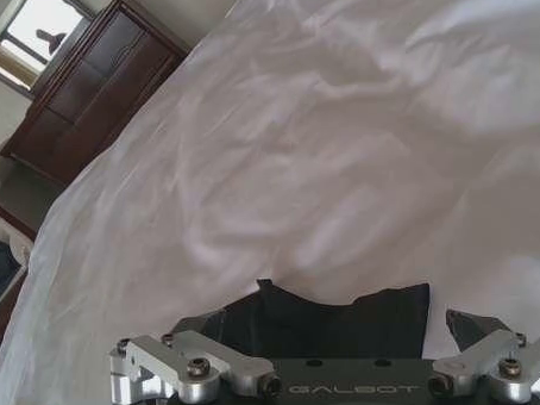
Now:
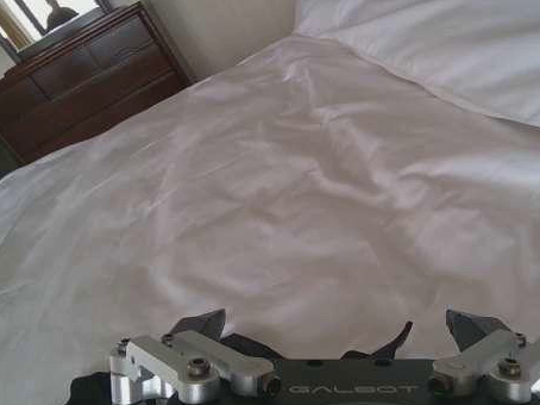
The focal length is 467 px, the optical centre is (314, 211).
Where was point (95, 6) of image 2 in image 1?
[81, 18]
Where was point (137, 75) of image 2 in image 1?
[142, 71]
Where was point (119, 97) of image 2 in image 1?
[133, 98]
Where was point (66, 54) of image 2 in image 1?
[70, 73]
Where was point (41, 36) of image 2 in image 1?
[45, 66]
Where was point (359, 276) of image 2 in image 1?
[391, 172]
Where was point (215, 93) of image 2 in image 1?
[208, 53]
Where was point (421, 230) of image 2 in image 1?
[447, 96]
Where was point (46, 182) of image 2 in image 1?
[84, 197]
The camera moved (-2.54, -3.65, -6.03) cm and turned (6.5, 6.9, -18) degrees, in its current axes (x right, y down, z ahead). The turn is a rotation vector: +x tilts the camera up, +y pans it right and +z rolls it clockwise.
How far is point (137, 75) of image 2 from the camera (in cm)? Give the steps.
Same point in image 1: (142, 71)
Lens distortion: small
Corrected for the turn = (142, 71) rotated by (-6.5, -6.9, 18) degrees = (128, 66)
Disparity in x = 128 - 137 = -9 px, too small to triangulate
Depth by eye ~ 272.2 cm
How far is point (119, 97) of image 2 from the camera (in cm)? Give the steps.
Same point in image 1: (133, 98)
Lens distortion: small
Corrected for the turn = (133, 98) rotated by (-6.5, -6.9, 18) degrees = (110, 88)
Disparity in x = 110 - 119 = -9 px, too small to triangulate
Depth by eye ~ 275.2 cm
